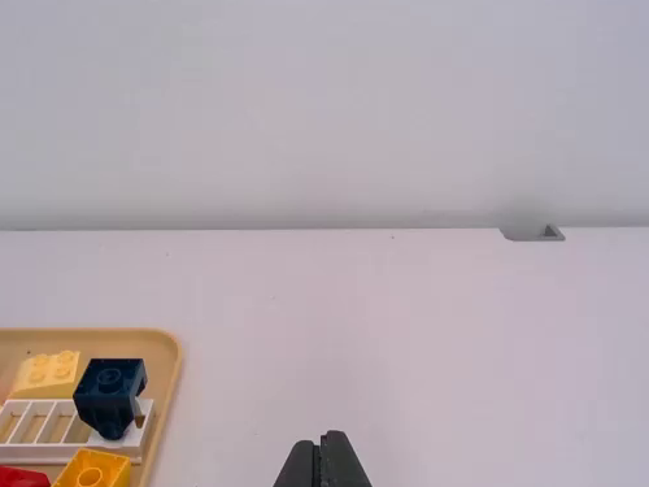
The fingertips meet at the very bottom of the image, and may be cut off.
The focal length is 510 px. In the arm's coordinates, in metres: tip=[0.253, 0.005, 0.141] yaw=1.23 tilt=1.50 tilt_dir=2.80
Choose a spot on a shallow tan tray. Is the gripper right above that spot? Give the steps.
Shallow tan tray: pixel (165, 377)
Spot straight below the gripper: below the image
Gap right in the image ≈ -0.111 m
Gap up in the image ≈ 0.217 m
Image right, in the arm's axes = (cos(yaw), sin(yaw)) = (cos(1.23), sin(1.23)) = (0.334, 0.942)
Image up, in the arm's axes = (-sin(yaw), cos(yaw)) = (-0.942, 0.334)
Move = gap right × image right + gap up × image up = -0.111 × (0.334, 0.942) + 0.217 × (-0.942, 0.334) = (-0.241, -0.032) m
New position = tip + move = (0.253, 0.005) + (-0.241, -0.032) = (0.012, -0.027) m
Length of the move = √((-0.241)² + (-0.032)²) = 0.243 m
Lined up (within 0.02 m)? 0.243 ≥ 0.02, so no
